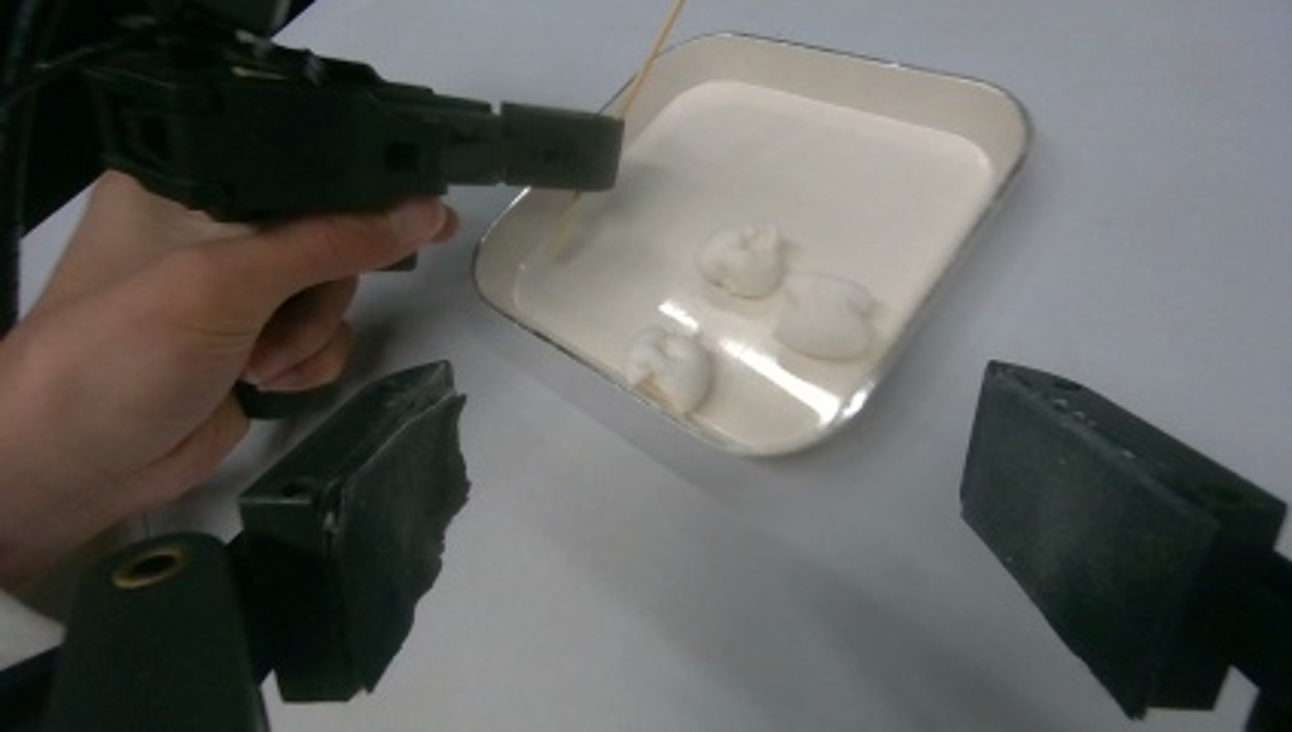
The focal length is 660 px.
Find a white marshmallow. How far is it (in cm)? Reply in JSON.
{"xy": [671, 361], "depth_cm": 19.5}
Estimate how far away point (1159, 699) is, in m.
0.066
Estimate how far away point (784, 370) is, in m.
0.198
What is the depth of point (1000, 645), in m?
0.148
